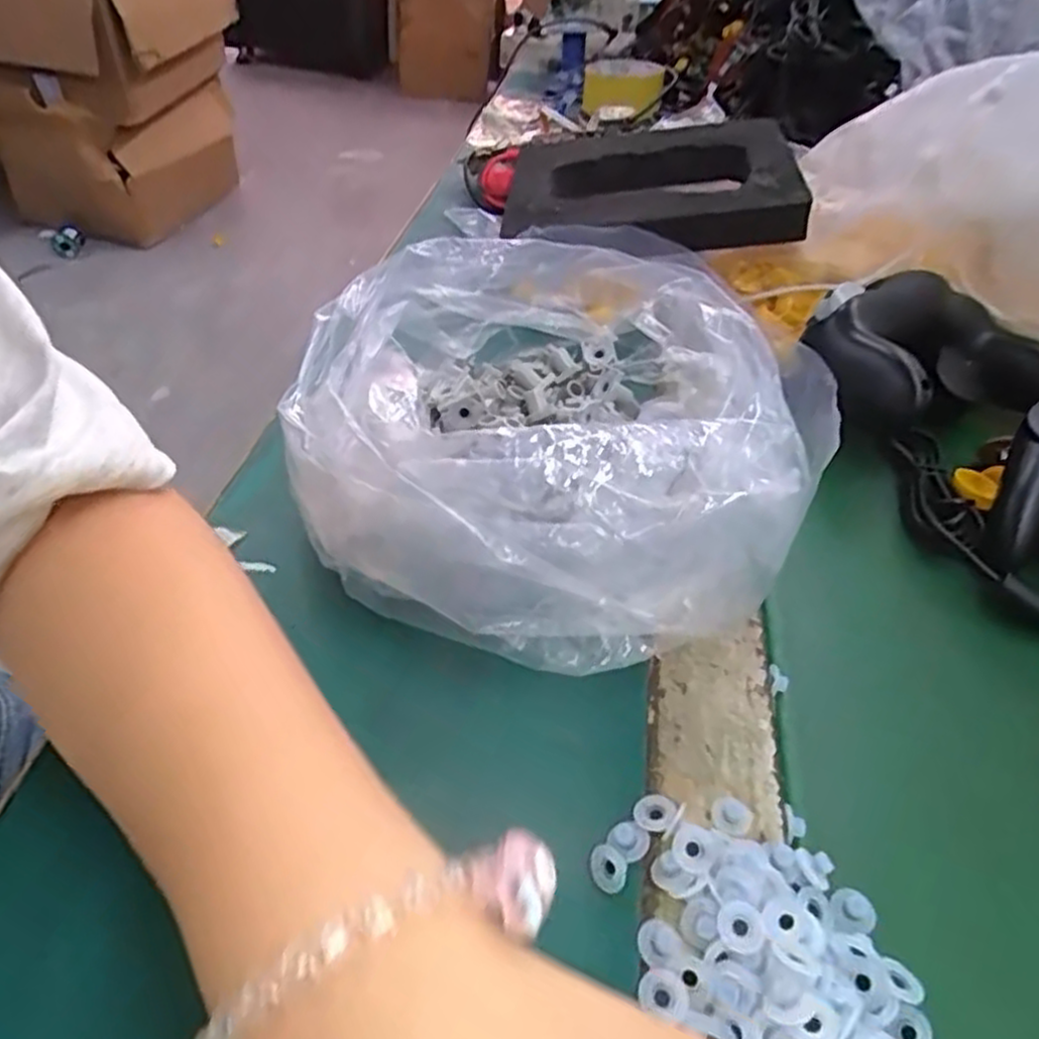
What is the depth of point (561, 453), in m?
0.29
